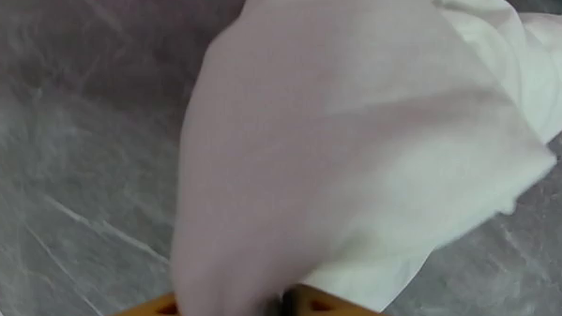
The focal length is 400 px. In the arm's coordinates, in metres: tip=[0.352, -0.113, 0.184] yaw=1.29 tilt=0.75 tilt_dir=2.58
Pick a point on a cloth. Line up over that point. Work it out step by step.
Cloth: pixel (352, 137)
Going straight down, the gripper lands at: (255, 299)
Error right in the picture ≈ 0.022 m
Error up in the picture ≈ 0.041 m
Picture right, in the arm's axes = (cos(yaw), sin(yaw)) = (cos(1.29), sin(1.29)) = (0.277, 0.961)
Picture up, in the arm's axes = (-sin(yaw), cos(yaw)) = (-0.961, 0.277)
Move = error right · picture right + error up · picture up = 0.022 · (0.277, 0.961) + 0.041 · (-0.961, 0.277) = (-0.033, 0.032) m
Goal = tip + move = (0.352, -0.113) + (-0.033, 0.032) = (0.319, -0.081) m
Length of the move = √((-0.033)² + 0.032²) = 0.046 m
Already lined up (within 0.02 m)? 0.046 ≥ 0.02, so no
